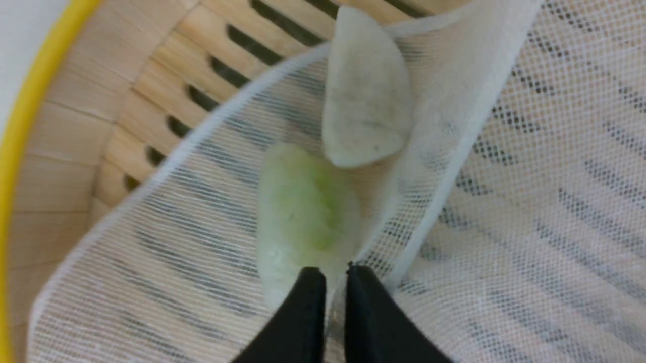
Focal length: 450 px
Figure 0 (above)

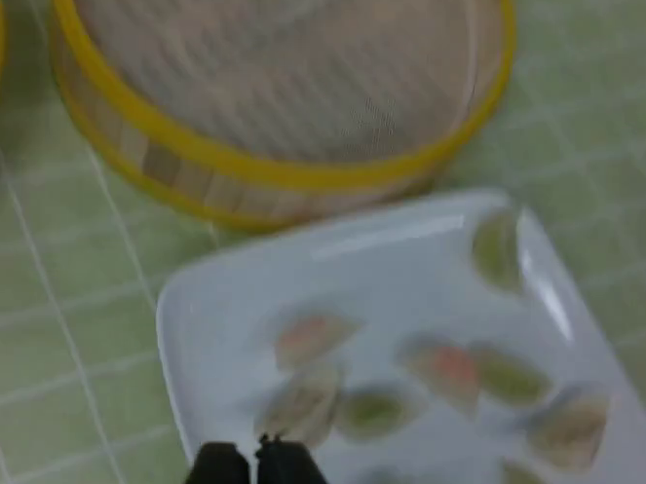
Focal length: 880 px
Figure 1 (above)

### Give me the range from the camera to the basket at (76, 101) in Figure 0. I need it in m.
0.14

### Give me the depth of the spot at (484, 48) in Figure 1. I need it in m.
0.50

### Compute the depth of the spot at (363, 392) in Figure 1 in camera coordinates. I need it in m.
0.44

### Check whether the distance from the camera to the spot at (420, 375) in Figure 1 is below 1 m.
yes

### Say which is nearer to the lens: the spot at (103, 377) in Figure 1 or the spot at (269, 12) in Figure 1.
spot at (103, 377) in Figure 1

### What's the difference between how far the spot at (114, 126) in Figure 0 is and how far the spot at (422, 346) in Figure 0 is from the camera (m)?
0.08

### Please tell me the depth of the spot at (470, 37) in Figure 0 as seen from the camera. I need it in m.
0.16

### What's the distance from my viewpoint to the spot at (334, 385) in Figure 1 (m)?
0.43

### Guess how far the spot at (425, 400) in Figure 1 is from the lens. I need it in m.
0.45

